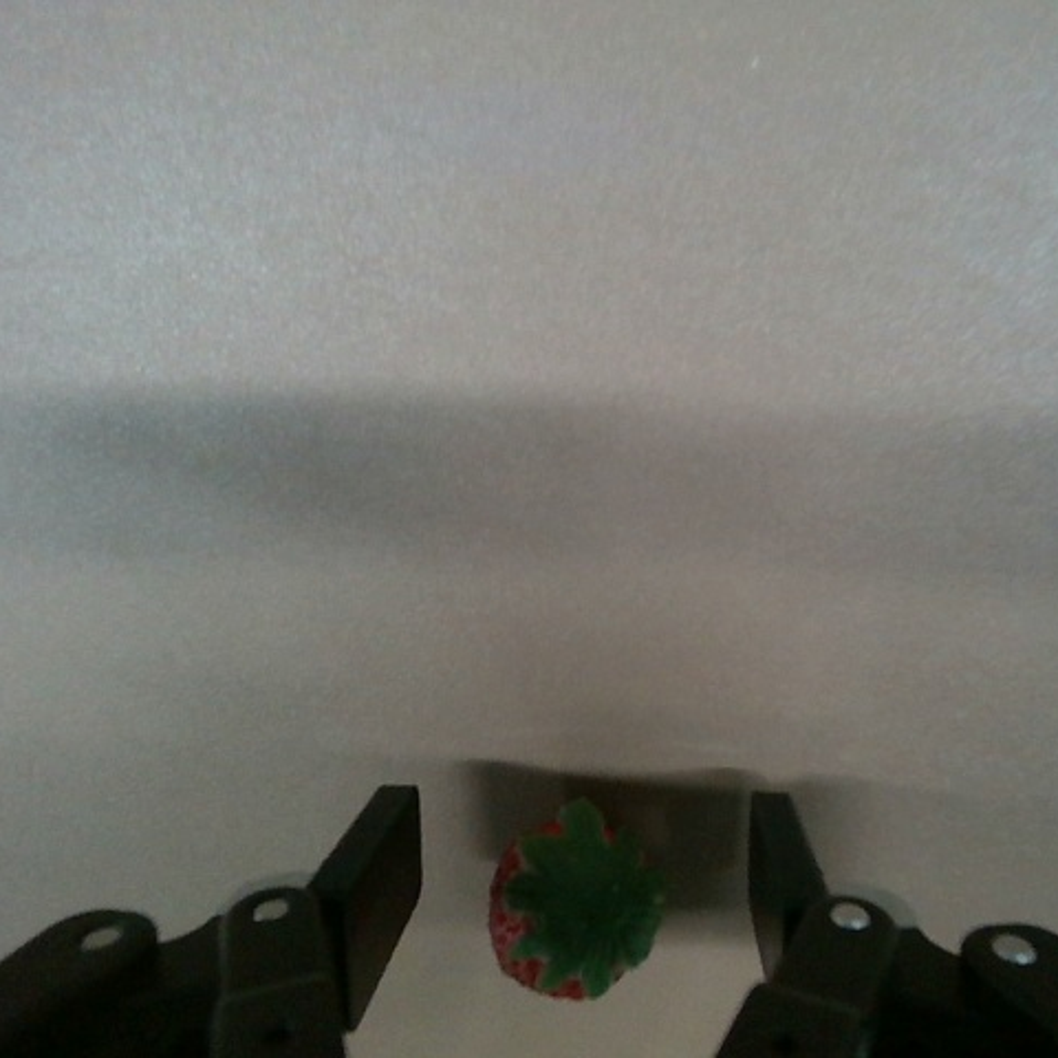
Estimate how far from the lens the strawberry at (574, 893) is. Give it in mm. Estimated at 141mm.
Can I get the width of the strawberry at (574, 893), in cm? That'd be about 3.0cm.
